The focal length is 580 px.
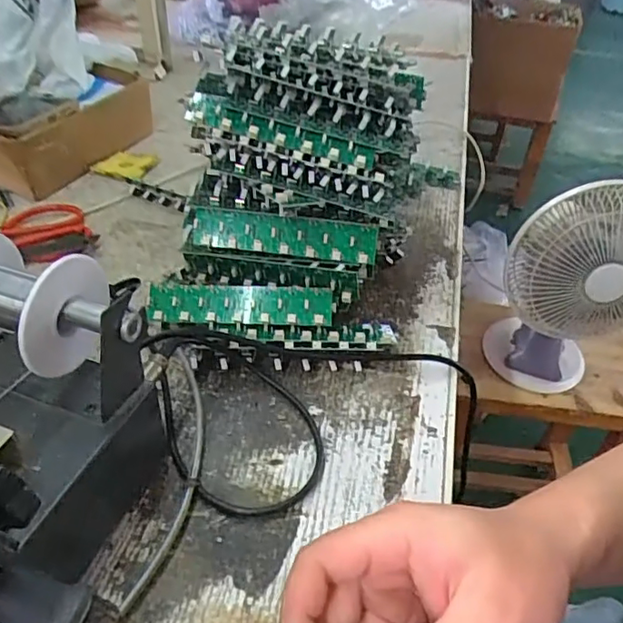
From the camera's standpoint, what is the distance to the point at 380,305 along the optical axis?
0.485m

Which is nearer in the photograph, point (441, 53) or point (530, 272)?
point (530, 272)

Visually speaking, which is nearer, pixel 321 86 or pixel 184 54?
pixel 321 86

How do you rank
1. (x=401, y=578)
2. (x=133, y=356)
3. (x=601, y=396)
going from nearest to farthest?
(x=401, y=578)
(x=133, y=356)
(x=601, y=396)

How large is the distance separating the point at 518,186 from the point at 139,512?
1.764m

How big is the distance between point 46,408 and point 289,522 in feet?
0.494

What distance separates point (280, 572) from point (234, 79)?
1.082ft

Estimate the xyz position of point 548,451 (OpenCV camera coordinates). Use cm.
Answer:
(45.5, 27.0, 110.7)

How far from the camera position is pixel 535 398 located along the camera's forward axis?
82.9 cm

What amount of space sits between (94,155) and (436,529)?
1.813ft

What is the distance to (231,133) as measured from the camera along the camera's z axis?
15.87 inches

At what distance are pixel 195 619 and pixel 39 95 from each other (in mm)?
599

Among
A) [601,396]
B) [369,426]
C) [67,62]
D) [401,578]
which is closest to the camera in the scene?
[401,578]

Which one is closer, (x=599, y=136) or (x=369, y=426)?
(x=369, y=426)

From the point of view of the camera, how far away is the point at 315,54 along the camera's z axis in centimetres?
42.8

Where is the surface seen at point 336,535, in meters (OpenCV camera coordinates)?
(0.011, 0.097, 0.248)

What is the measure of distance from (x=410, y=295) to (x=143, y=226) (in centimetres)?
26.2

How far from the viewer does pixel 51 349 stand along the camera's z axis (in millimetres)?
297

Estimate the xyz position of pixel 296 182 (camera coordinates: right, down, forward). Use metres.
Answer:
(-0.011, -0.093, 0.417)

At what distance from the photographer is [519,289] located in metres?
0.713

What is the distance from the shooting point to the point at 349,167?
0.403 metres

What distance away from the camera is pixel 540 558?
0.809 ft

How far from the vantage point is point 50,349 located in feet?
0.974
